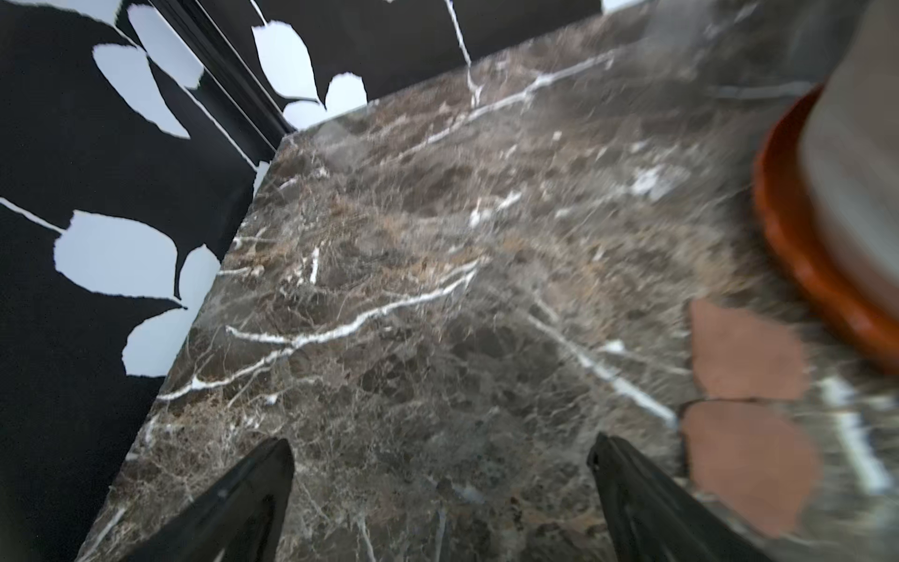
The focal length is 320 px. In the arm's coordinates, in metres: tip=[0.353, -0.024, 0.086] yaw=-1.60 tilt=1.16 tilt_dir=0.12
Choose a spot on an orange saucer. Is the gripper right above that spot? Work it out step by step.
Orange saucer: at (782, 176)
Going straight down, the gripper lands at: (493, 482)
Error right in the picture ≈ 0.166 m
Error up in the picture ≈ 0.114 m
Picture right, in the arm's axes = (cos(yaw), sin(yaw)) = (cos(-1.60), sin(-1.60)) = (-0.029, -1.000)
Picture up, in the arm's axes = (-sin(yaw), cos(yaw)) = (1.000, -0.029)
Move = error right × picture right + error up × picture up = 0.166 × (-0.029, -1.000) + 0.114 × (1.000, -0.029) = (0.109, -0.169) m
Goal = tip + move = (0.353, -0.024) + (0.109, -0.169) = (0.462, -0.193) m
Distance to move = √(0.109² + (-0.169)²) = 0.201 m
Lined up (within 0.02 m)? 0.201 ≥ 0.02, so no
